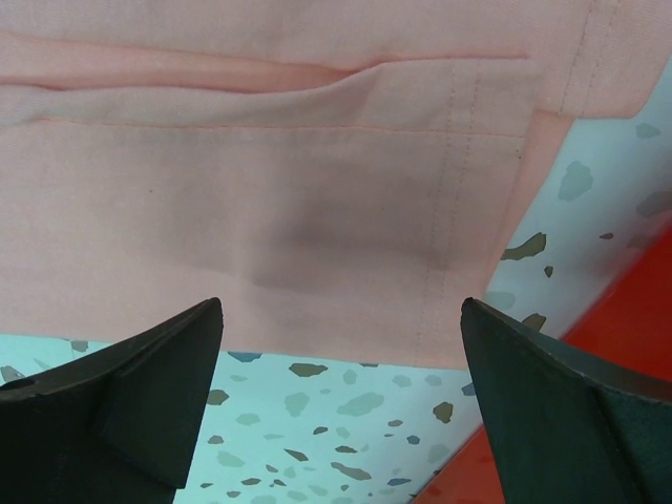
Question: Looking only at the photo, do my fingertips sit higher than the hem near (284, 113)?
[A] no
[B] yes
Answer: A

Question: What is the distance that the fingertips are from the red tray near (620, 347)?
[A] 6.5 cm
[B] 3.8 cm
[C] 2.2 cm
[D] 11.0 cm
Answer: D

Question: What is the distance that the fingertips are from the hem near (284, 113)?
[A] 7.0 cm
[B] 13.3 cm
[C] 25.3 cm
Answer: A

